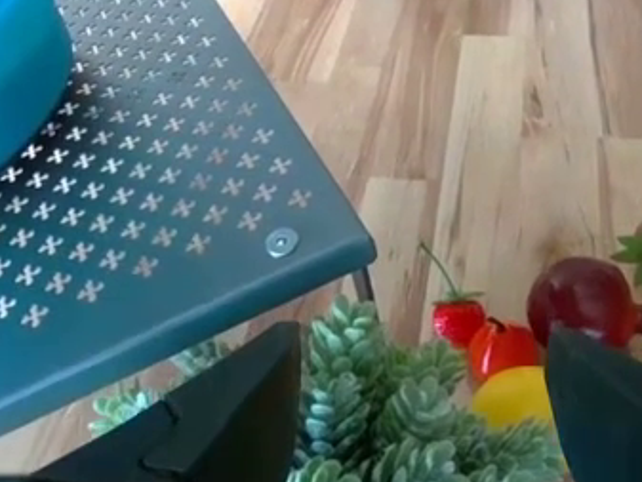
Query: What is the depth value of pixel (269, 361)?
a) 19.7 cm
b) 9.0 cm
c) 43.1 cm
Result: b
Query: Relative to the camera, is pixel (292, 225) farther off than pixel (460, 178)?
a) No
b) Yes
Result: a
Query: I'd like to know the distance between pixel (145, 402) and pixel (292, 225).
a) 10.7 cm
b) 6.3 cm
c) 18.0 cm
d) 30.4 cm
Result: b
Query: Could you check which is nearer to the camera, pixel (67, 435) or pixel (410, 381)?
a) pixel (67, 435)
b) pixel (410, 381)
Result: b
